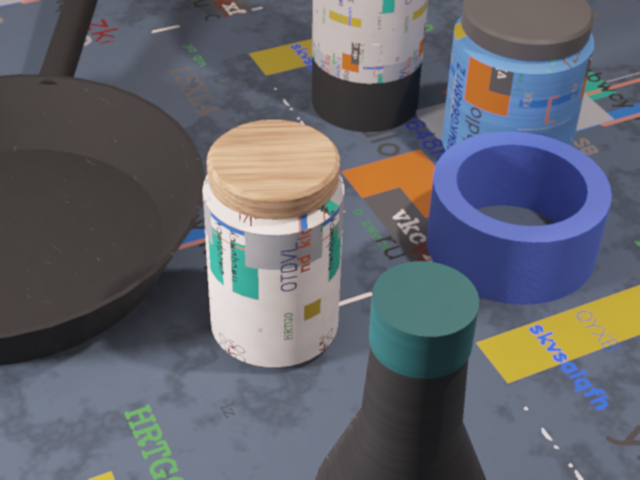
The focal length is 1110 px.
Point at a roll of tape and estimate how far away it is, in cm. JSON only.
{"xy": [525, 184], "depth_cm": 69.1}
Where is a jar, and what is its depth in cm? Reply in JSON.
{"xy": [518, 68], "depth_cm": 66.0}
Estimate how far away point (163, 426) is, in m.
0.566
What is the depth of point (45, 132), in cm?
73.0
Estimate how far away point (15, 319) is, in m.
0.615
